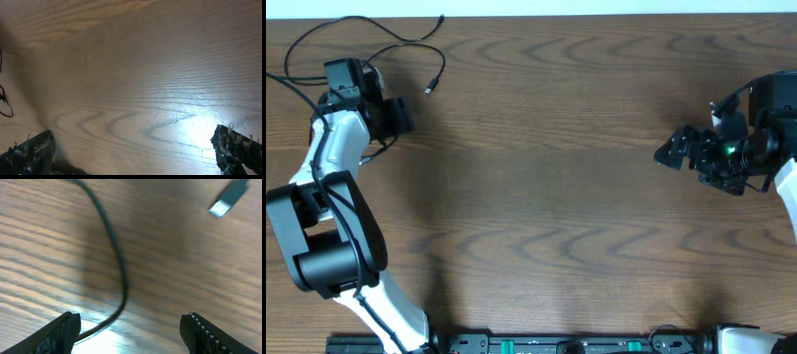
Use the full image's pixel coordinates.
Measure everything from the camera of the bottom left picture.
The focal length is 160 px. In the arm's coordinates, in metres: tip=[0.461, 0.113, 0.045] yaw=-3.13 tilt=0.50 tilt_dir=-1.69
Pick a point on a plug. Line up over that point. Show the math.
Plug: at (225, 201)
Going straight down, the gripper lands at: (126, 303)
Error right in the picture ~ 0.094 m
Error up in the picture ~ 0.097 m
Picture right, in the arm's axes = (cos(yaw), sin(yaw)) = (cos(-3.13), sin(-3.13)) = (-1.000, -0.012)
Picture up, in the arm's axes = (-sin(yaw), cos(yaw)) = (0.012, -1.000)
Move = error right * picture right + error up * picture up = 0.094 * (-1.000, -0.012) + 0.097 * (0.012, -1.000) = (-0.093, -0.098) m
Goal = tip + move = (0.461, 0.113) + (-0.093, -0.098) = (0.368, 0.015) m
Length of the move = sqrt((-0.093)**2 + (-0.098)**2) = 0.135 m
Lined up before the move (within 0.02 m)? 0.135 >= 0.02, so no
